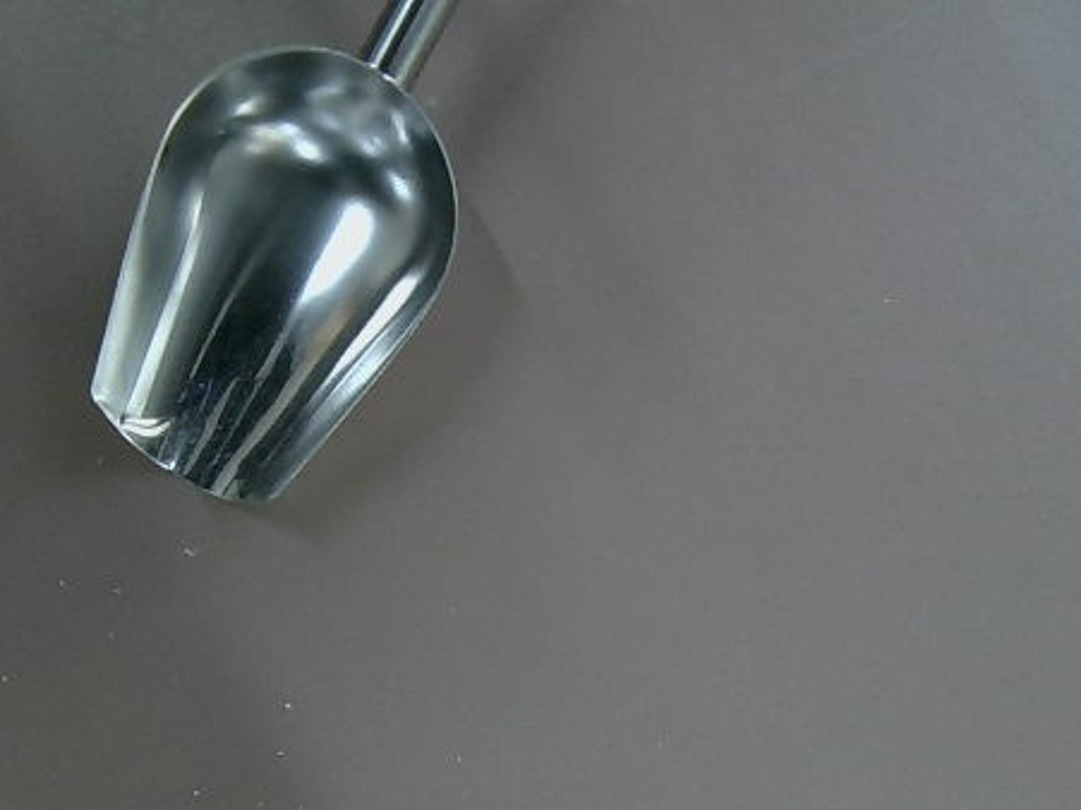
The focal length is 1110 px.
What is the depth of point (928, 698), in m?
0.391
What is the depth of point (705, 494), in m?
0.388
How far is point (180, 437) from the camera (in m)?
0.368
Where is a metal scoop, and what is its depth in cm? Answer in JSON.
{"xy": [281, 271], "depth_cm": 35.6}
